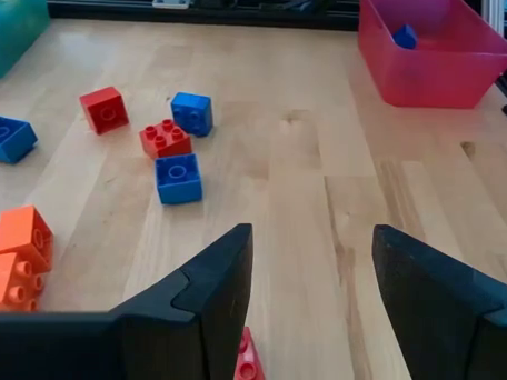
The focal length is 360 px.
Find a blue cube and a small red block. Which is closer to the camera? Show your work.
Blue cube: at (191, 108), depth ≈ 31.7 cm
Small red block: at (248, 361), depth ≈ 18.3 cm
Comparison: 18.3 < 31.7
Closer to the camera: small red block
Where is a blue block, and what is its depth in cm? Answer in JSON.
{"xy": [3, 140], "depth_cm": 29.2}
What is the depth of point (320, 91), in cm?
40.5
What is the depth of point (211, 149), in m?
0.326
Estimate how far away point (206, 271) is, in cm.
7.4
